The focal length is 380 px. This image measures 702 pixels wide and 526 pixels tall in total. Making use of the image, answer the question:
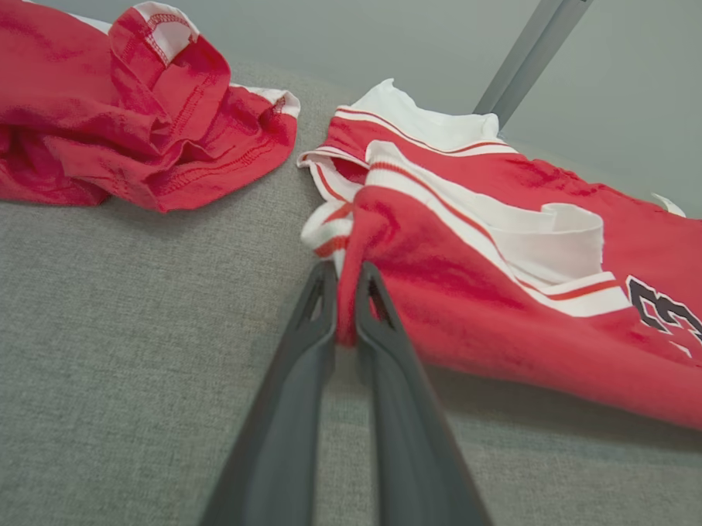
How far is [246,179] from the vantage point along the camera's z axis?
0.657 ft

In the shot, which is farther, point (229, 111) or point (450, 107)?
point (450, 107)

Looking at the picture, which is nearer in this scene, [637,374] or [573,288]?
[637,374]

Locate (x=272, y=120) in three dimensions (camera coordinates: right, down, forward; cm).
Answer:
(-5.0, -9.3, 23.9)

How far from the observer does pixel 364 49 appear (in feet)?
1.896

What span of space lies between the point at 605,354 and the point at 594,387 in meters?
0.014

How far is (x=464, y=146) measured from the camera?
0.312 meters

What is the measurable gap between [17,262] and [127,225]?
0.045 m

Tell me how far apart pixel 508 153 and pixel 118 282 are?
294mm

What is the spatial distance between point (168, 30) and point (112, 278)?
171mm

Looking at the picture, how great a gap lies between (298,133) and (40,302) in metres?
0.181

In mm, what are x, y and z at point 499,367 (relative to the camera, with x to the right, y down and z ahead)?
(54, 37, 140)

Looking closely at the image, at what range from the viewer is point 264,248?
0.188 meters

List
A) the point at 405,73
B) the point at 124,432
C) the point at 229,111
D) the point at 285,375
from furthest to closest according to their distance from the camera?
the point at 405,73
the point at 229,111
the point at 124,432
the point at 285,375

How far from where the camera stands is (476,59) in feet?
1.942

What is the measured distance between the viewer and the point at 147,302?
6.02 inches

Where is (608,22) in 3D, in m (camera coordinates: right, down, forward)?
(0.382, -0.356, 0.552)

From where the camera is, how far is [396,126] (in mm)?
300

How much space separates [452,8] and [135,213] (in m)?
0.558

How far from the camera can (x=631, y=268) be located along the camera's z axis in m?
0.283

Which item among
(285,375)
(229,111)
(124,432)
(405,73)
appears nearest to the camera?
(285,375)

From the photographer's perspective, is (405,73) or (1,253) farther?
(405,73)

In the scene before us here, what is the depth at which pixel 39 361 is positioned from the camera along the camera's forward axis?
12.8cm
